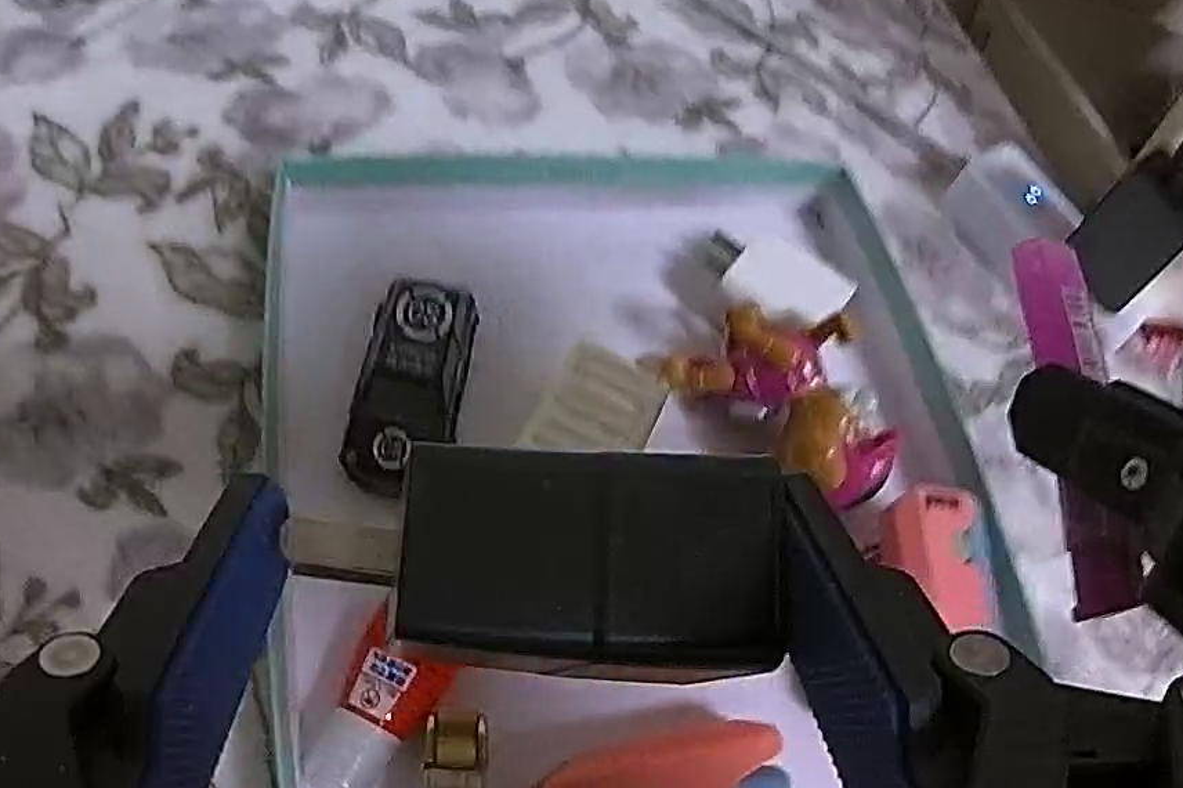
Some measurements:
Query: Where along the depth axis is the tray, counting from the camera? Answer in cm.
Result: ~32.5 cm
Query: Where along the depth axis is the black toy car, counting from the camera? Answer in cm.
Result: ~25.1 cm
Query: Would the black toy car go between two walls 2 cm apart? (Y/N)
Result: N
